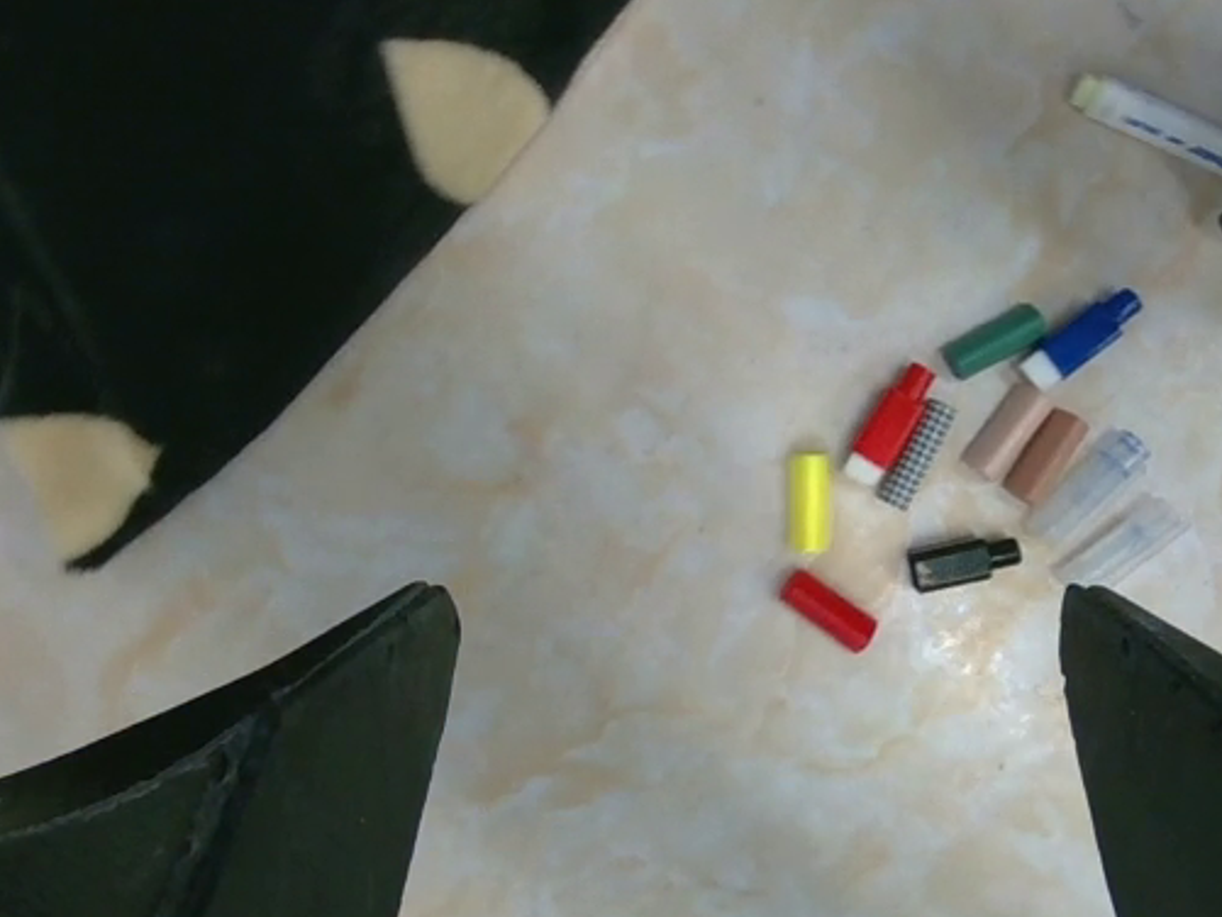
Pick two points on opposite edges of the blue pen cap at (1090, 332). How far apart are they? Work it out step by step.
Actual size ~ 4.2 cm
Edge pixels: (1029, 378), (1137, 297)
Size in the image = sqrt((1137 - 1029)**2 + (378 - 297)**2) = 135 px
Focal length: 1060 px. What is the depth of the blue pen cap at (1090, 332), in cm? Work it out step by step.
Depth = focal length * actual size / size in the image = 1060 * 4.2 / 135 = 33.0 cm
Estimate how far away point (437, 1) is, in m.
0.252
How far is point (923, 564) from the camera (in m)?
0.322
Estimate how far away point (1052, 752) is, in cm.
33.8
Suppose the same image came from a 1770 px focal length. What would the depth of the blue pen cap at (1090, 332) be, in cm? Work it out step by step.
Depth = focal length * actual size / size in the image = 1770 * 4.2 / 135 = 55.1 cm
